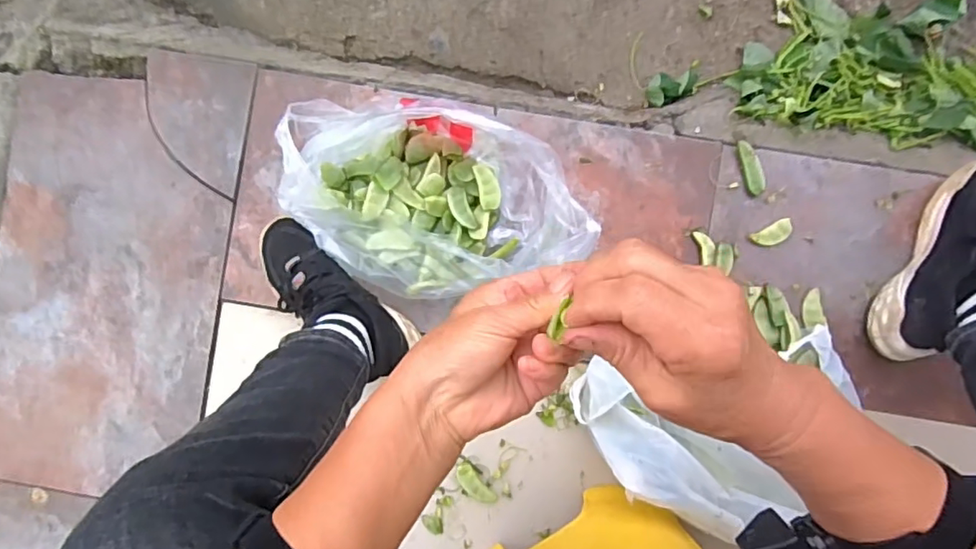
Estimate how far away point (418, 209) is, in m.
0.588
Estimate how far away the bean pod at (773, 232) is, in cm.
72.1
